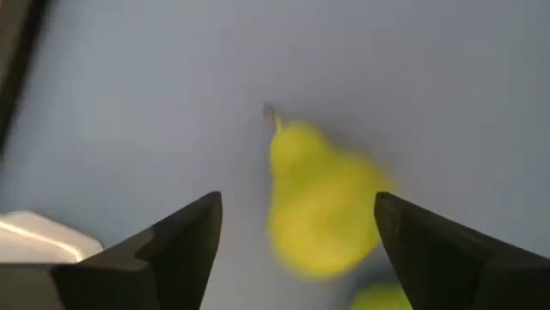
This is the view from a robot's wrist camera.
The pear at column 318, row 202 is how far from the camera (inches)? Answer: The depth is 5.6 inches.
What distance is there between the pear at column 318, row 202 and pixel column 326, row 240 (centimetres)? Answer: I get 2.0 centimetres.
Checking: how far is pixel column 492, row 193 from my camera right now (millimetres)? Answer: It's roughly 200 millimetres from the lens.
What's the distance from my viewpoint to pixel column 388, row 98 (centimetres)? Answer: 19.2 centimetres.
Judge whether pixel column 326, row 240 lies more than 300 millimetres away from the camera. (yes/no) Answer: no
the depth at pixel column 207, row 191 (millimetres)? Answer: Pixel column 207, row 191 sits about 213 millimetres away.
